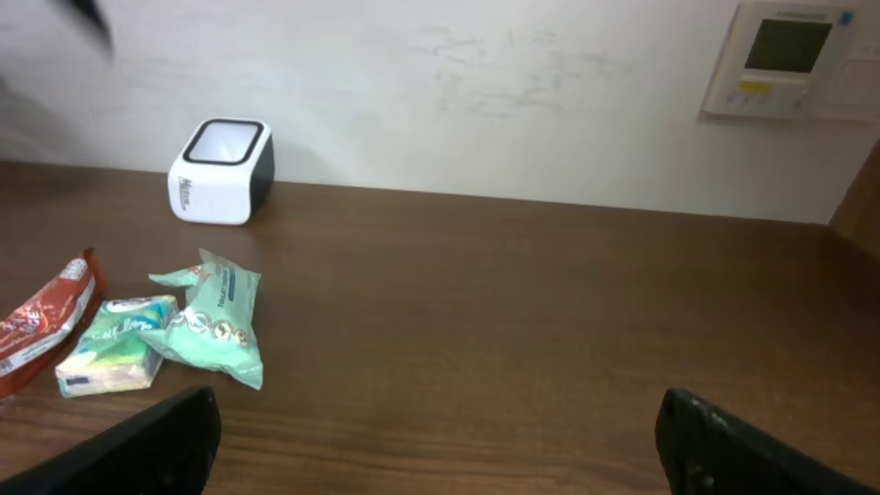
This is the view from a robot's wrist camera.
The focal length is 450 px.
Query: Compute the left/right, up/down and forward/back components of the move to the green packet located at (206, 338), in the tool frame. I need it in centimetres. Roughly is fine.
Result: Shift 15 centimetres to the left, 11 centimetres down and 17 centimetres forward.
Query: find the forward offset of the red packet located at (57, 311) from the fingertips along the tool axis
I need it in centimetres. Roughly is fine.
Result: Still 20 centimetres.
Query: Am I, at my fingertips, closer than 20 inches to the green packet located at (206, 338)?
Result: Yes.
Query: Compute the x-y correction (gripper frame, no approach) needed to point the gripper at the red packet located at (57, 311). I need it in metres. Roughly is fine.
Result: To line the gripper up with the red packet located at (57, 311) in its own frame, it should move 0.27 metres to the left and 0.10 metres down.
